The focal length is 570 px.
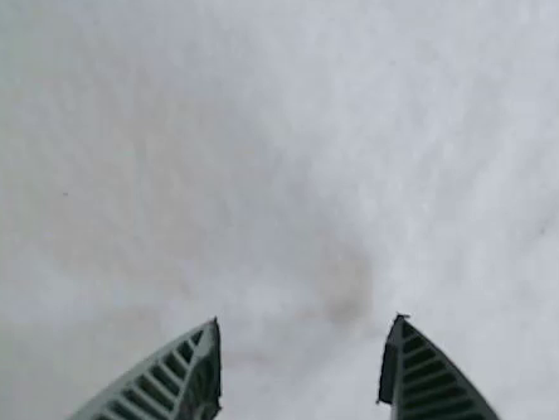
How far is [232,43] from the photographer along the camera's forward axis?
126 mm

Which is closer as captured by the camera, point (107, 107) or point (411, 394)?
point (411, 394)

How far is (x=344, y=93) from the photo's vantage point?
12.8 centimetres

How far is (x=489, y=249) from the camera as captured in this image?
13.2 cm

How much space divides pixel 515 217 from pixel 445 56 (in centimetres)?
3.9

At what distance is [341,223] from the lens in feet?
0.43

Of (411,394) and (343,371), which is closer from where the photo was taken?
(411,394)

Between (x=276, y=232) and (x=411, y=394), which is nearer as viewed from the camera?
(x=411, y=394)

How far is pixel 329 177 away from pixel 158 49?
47mm

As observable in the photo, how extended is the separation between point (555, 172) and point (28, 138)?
118 millimetres

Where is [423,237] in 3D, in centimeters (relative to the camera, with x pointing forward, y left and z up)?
(13.2, -3.3, -0.6)

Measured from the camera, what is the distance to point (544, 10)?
12.8 centimetres

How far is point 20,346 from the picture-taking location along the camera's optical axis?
131 millimetres

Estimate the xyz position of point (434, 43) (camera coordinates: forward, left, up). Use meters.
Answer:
(0.127, -0.034, 0.036)

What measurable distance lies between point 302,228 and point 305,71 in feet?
0.11

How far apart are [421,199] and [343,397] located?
5.0 cm

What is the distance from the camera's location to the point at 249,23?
0.412ft

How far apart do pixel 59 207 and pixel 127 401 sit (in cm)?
5.3

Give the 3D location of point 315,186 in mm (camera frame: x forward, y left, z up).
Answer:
(129, -8, 5)

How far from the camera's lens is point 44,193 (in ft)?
0.42

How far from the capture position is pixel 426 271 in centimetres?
13.2
